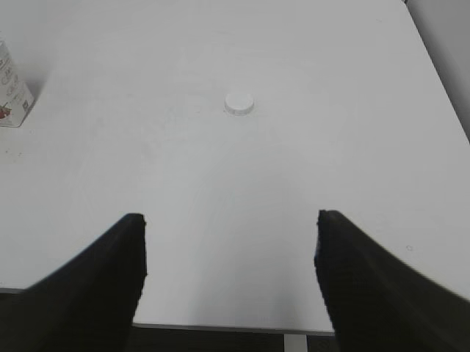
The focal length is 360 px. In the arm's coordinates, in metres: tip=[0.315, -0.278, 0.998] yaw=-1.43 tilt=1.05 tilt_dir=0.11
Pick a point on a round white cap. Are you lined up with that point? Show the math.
Round white cap: at (239, 103)
Going straight down, the gripper lands at: (216, 347)
Offset right in the image ~ 0.026 m
Offset up in the image ~ 0.279 m
Image right, in the arm's axes = (cos(yaw), sin(yaw)) = (cos(-1.43), sin(-1.43)) = (0.140, -0.990)
Image up, in the arm's axes = (-sin(yaw), cos(yaw)) = (0.990, 0.140)
Move = offset right * image right + offset up * image up = 0.026 * (0.140, -0.990) + 0.279 * (0.990, 0.140) = (0.280, 0.013) m
New position = tip + move = (0.315, -0.278) + (0.280, 0.013) = (0.595, -0.265) m
Length of the move = sqrt(0.280**2 + 0.013**2) = 0.280 m
Lined up (within 0.02 m)? 0.280 >= 0.02, so no
